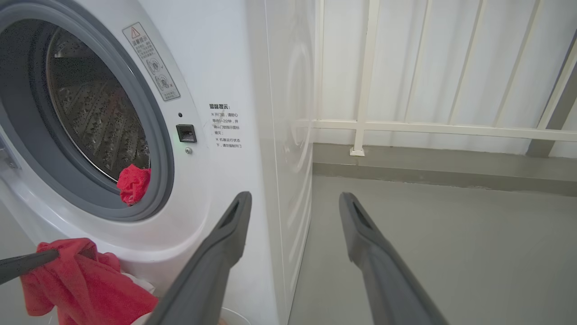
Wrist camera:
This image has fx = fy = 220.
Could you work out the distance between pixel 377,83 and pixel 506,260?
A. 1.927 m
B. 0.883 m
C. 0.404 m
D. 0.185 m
B
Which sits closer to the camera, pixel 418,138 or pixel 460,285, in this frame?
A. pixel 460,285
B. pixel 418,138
A
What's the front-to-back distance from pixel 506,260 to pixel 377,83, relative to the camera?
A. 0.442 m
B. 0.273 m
A
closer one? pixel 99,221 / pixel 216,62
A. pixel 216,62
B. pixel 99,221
A
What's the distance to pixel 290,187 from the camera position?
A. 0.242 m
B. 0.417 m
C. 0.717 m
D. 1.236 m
B
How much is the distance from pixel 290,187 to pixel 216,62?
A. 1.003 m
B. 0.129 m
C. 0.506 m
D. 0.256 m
D
